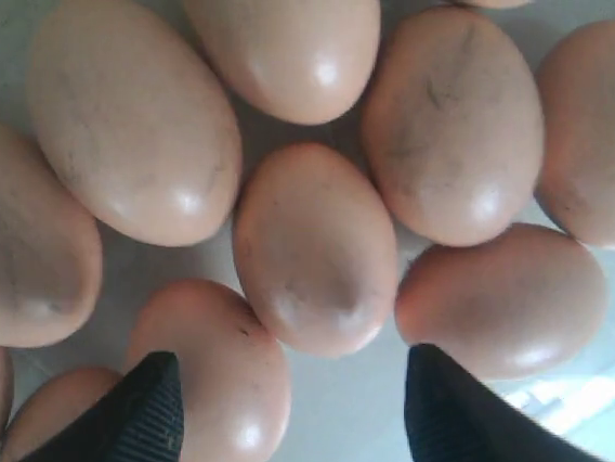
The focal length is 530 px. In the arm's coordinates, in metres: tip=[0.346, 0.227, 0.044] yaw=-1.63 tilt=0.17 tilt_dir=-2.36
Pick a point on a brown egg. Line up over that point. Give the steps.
Brown egg: pixel (454, 129)
Where the gripper would land: (282, 345)
Offset right in the picture ≈ 0.037 m
Offset up in the picture ≈ 0.054 m
Picture right, in the arm's axes = (cos(yaw), sin(yaw)) = (cos(-1.63), sin(-1.63)) = (-0.059, -0.998)
Picture up, in the arm's axes = (-sin(yaw), cos(yaw)) = (0.998, -0.059)
Move = offset right × picture right + offset up × picture up = 0.037 × (-0.059, -0.998) + 0.054 × (0.998, -0.059) = (0.052, -0.040) m
Goal = tip + move = (0.346, 0.227) + (0.052, -0.040) = (0.398, 0.187) m
Distance to move = √(0.052² + (-0.040)²) = 0.066 m
Already lined up (within 0.02 m)? 0.066 ≥ 0.02, so no
